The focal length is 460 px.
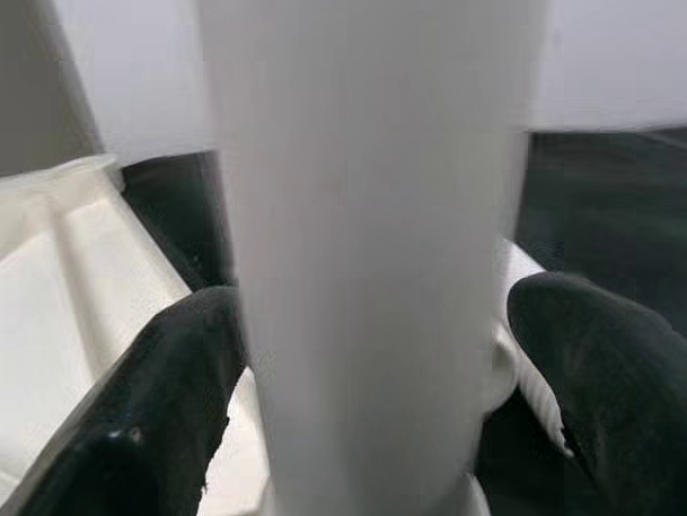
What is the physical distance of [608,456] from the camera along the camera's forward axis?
64 mm

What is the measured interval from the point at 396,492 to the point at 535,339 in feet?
0.130

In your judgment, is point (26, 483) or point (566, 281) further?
point (566, 281)

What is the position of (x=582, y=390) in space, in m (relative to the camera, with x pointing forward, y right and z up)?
(0.069, 0.036, -0.020)

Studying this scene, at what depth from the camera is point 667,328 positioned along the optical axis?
0.221 feet

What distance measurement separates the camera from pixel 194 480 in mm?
64

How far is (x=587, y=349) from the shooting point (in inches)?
2.81

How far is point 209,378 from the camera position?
2.79 inches

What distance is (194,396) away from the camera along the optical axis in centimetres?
6.7

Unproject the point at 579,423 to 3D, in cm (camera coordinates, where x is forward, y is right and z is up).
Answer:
(6.8, 3.5, -2.5)

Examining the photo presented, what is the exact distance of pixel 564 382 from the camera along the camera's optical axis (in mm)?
73

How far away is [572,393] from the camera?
7.1cm

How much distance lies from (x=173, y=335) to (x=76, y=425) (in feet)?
0.058

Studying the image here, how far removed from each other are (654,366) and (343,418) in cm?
4.3

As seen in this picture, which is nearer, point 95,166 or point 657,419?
point 657,419

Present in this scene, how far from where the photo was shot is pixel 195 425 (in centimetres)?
6.6

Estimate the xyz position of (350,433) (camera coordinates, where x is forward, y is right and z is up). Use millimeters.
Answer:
(64, 1, -25)

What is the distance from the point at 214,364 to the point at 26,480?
0.027m

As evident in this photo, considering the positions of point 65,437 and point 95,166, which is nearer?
point 65,437

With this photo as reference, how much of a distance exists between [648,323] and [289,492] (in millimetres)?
63

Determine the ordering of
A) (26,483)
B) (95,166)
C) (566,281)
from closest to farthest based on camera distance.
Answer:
(26,483), (566,281), (95,166)

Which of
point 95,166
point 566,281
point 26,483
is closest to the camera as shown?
point 26,483
